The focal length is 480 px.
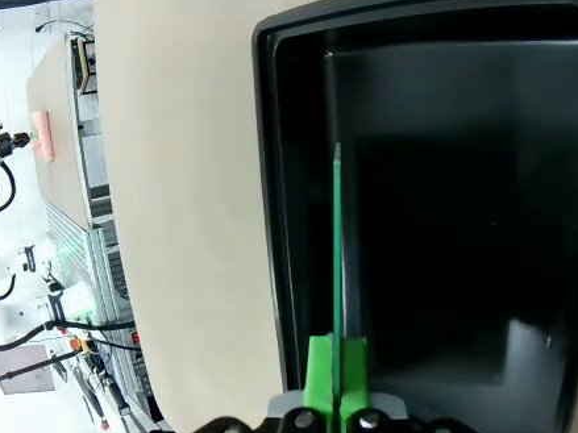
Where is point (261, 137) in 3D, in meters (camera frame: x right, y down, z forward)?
(-0.011, -0.032, 0.188)

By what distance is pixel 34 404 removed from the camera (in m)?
2.519

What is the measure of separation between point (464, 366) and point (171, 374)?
0.378m

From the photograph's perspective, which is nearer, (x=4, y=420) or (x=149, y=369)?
(x=149, y=369)

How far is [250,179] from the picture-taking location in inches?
10.18

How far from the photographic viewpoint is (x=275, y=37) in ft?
0.569

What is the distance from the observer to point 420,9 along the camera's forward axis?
11.9 centimetres

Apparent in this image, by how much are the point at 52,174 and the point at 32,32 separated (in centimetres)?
150.2

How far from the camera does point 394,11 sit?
0.413ft

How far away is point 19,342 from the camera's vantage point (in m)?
1.316

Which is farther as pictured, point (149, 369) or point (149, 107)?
point (149, 369)

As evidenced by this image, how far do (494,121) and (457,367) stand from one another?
9.4 cm

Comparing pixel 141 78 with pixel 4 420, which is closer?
pixel 141 78

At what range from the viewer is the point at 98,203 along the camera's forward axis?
1.349 m

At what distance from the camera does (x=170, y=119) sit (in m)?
0.328

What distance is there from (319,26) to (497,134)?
0.229 feet

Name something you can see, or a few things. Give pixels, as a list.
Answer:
- thin pale green board [337,240]

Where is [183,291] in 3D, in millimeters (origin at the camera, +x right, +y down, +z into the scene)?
(-87, 61, 377)
